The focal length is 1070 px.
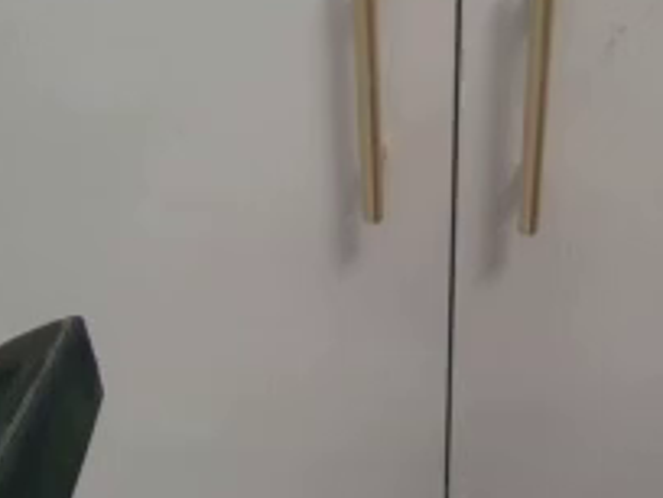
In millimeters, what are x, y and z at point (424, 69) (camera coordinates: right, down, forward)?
(45, -82, 514)

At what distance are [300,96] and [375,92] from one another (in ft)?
0.133

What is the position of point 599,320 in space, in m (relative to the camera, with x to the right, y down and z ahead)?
(0.148, 0.040, 0.578)

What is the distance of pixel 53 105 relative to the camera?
55.4 centimetres

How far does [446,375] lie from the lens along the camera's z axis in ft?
2.008

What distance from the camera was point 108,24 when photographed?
0.526m

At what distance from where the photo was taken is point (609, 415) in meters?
0.613

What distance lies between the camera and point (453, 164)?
53.8 cm

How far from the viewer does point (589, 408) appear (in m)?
0.612

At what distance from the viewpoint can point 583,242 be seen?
55.2cm

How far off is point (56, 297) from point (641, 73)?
0.343 metres

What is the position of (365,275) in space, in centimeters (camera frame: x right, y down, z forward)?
(2.0, 1.6, 58.3)

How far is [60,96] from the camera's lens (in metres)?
0.551

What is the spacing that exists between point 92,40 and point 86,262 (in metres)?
0.130

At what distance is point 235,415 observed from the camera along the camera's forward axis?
2.139 feet
